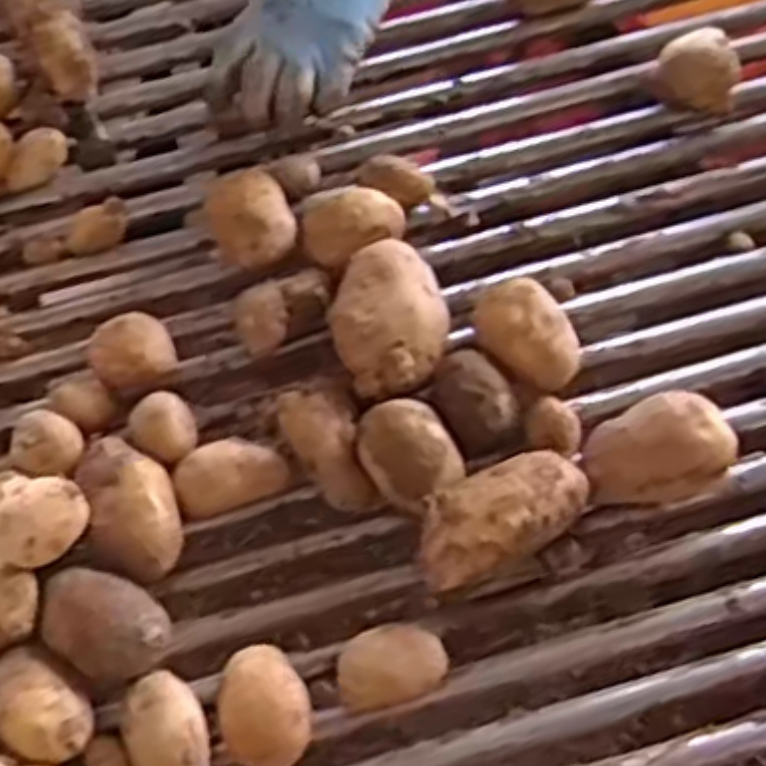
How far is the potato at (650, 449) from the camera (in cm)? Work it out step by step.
Endpoints: (582, 450), (739, 450)
True size: about 9.0 cm
Size in pixels = 739 - 582 = 157 px
Focal length: about 1180 px
Distance = focal length * true size / size in pixels = 1180 * 9.0 / 157 = 67.6 cm
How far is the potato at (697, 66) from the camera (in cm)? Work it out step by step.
Endpoints: (652, 73), (741, 73)
True size: about 6.2 cm
Size in pixels = 741 - 652 = 89 px
Distance = focal length * true size / size in pixels = 1180 * 6.2 / 89 = 82.2 cm
